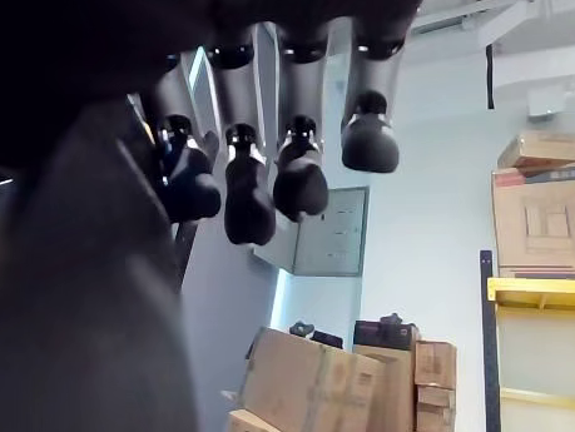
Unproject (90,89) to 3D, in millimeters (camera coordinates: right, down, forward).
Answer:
(-45, -29, 89)

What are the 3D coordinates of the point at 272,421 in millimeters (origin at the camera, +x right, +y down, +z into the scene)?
(-51, 675, 1307)

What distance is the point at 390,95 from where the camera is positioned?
0.472 feet

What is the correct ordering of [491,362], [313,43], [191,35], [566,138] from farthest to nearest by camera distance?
[566,138], [491,362], [313,43], [191,35]

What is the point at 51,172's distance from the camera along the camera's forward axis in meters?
0.094

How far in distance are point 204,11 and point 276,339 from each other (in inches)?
57.77

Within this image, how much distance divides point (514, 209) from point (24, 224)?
167.7cm

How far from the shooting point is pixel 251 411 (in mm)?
1386

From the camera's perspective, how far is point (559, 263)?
1385mm

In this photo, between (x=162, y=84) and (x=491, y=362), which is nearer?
(x=162, y=84)

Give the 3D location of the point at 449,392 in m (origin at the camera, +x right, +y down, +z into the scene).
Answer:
(0.588, 0.647, 1.492)

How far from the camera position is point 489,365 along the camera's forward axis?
123.1cm

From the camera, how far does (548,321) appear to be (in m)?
1.573

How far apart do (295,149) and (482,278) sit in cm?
133.9

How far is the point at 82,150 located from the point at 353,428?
59.19 inches

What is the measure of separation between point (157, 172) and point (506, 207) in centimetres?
163.2

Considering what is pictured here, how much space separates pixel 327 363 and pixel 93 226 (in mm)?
1295

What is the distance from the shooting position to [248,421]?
130.3 cm

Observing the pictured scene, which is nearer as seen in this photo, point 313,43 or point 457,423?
point 313,43

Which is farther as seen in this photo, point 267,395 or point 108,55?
point 267,395

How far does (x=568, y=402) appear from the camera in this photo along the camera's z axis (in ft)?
4.803

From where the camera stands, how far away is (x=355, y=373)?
4.547 ft

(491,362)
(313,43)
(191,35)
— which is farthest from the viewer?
(491,362)
